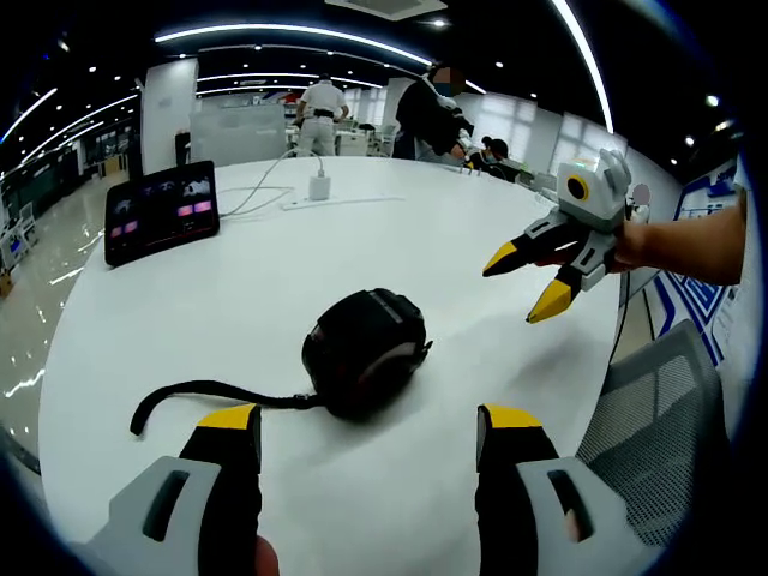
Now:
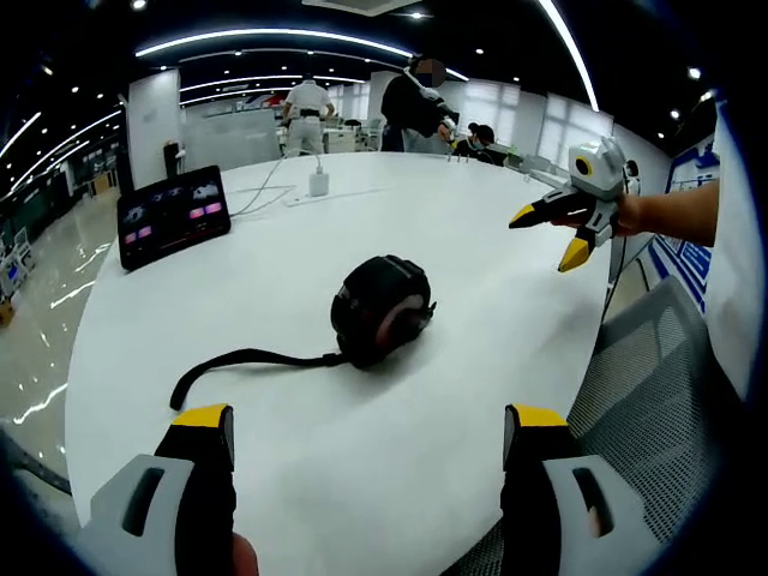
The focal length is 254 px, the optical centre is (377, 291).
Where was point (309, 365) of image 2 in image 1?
[277, 405]
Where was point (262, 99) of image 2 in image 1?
[279, 95]
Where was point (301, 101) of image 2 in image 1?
[316, 101]
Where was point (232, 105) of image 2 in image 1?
[248, 99]
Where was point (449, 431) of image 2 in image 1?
[431, 494]
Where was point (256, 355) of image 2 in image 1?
[219, 388]
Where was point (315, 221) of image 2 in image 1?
[310, 229]
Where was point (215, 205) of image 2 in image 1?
[205, 204]
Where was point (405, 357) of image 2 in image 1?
[391, 402]
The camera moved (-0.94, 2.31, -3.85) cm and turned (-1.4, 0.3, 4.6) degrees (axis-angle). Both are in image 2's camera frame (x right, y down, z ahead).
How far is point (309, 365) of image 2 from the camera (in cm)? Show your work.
In image 1: (277, 405)
Lens distortion: too large to triangulate
Depth by eye ≈ 21.1 cm
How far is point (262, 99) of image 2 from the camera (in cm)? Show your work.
In image 1: (279, 95)
Lens distortion: too large to triangulate
Depth by eye ≈ 467.7 cm
